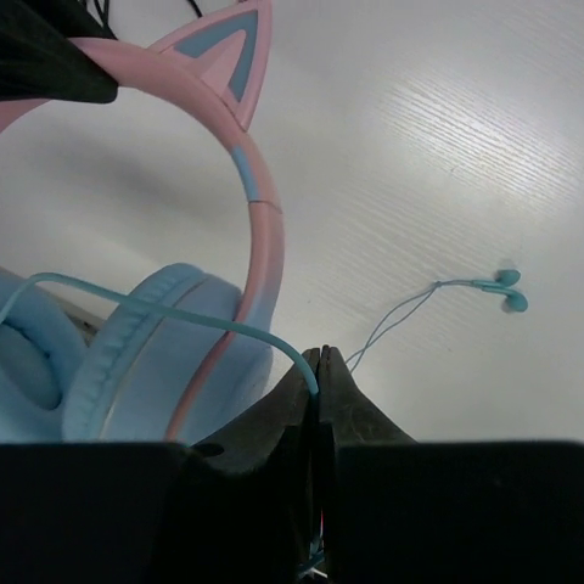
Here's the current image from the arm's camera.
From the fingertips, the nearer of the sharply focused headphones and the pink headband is the sharply focused headphones.
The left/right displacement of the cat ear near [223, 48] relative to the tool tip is 1.6 in left.
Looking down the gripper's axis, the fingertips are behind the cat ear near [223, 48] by 4.6 in.
